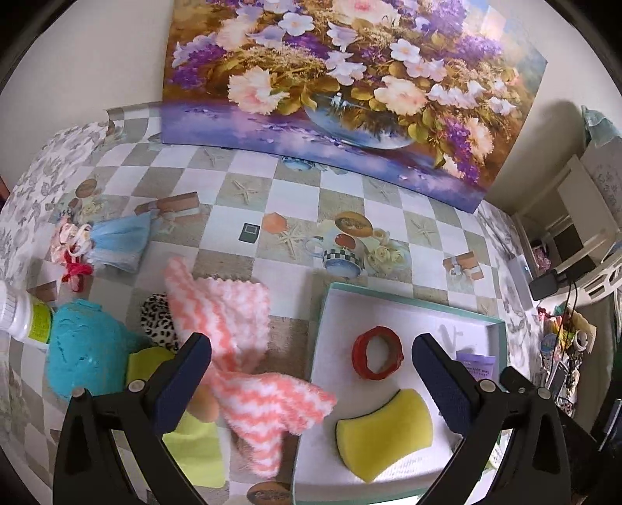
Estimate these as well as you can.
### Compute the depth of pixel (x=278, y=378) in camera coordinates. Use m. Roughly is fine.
Approximately 0.16m

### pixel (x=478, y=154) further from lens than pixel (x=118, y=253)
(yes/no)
Yes

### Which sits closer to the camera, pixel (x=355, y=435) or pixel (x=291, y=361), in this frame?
Pixel (x=355, y=435)

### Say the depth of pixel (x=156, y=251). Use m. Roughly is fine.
Approximately 0.24m

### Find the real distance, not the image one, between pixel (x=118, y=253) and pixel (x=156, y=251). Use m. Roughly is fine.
Approximately 0.05m

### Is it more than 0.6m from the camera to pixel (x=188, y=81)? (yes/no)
No

